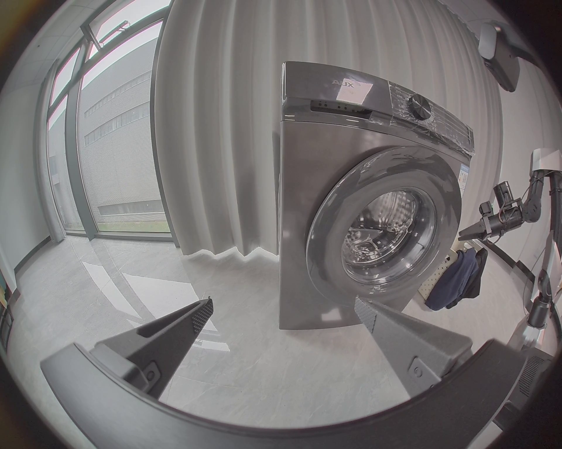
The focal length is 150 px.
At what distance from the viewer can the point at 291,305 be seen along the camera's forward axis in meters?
0.465

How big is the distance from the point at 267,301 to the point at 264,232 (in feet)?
1.334

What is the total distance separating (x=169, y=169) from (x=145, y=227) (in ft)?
2.671

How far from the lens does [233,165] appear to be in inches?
28.51

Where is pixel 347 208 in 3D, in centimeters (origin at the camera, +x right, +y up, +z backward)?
(12.9, 3.1, -28.3)

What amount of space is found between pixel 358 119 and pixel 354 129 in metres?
0.022

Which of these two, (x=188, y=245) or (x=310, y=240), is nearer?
(x=310, y=240)

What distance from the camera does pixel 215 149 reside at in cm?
71.9

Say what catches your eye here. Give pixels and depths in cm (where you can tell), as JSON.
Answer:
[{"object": "tall window", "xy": [105, 135]}, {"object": "machine", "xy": [328, 205], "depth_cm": 27.3}]

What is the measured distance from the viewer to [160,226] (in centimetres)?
112.4

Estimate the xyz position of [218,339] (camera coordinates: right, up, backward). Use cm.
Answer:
(-25.3, -47.1, -50.8)

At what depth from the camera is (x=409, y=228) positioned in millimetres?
406

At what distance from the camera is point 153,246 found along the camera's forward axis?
1.058m

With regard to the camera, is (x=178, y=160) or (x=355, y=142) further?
(x=178, y=160)

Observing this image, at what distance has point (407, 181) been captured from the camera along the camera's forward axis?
277 mm

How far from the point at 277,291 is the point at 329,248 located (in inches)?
21.09

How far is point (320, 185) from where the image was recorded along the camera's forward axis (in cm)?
29.4

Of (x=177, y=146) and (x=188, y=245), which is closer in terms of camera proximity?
(x=177, y=146)
